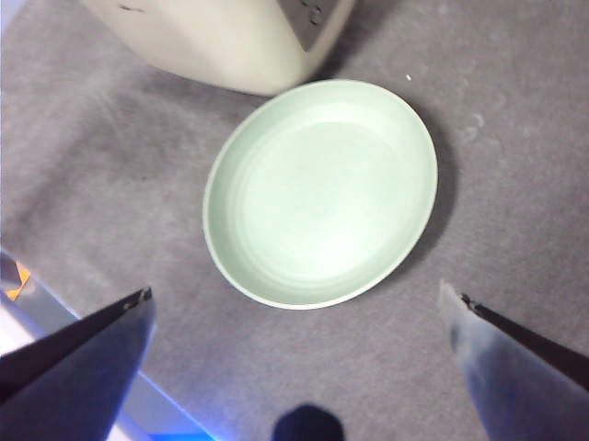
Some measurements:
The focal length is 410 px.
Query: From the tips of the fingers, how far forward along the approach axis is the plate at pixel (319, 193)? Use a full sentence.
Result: Only counting the approach direction, the plate is forward of the fingertip plane by 0.221m.
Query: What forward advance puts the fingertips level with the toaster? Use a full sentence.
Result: Along where the gripper points, the separation between its tips and the toaster is 0.243m.
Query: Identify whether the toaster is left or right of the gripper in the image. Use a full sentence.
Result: Compared with the jaws, the toaster is off to the left.
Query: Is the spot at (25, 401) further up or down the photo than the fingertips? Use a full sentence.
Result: The spot at (25, 401) is further down in the photo.
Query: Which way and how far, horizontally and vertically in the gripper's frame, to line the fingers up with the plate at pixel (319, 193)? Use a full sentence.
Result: To line the gripper up with the plate at pixel (319, 193) in its own frame, it should move 0.016m right and 0.034m down.
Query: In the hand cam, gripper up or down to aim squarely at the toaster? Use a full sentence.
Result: To aim directly at the toaster, the end effector must shift, in its own camera frame, up.
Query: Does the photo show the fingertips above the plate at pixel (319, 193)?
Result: No.
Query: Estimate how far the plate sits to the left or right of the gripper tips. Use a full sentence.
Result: The side offset from the fingertips to the plate works out to 0.016m right.
